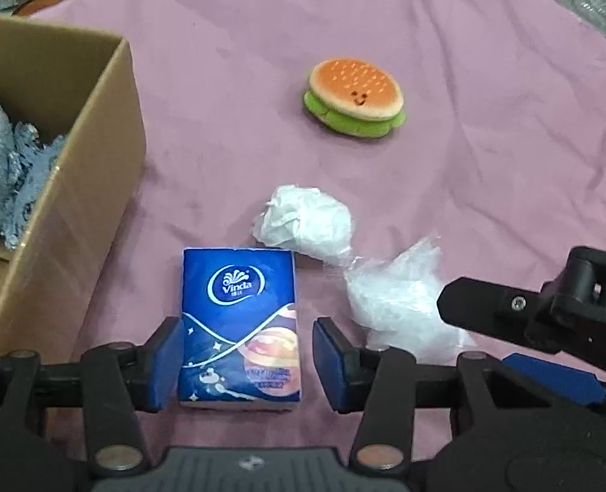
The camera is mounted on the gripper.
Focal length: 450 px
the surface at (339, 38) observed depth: 12 in
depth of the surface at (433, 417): 8 in
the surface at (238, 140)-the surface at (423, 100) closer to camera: The surface at (238, 140)
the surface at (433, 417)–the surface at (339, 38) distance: 10 in
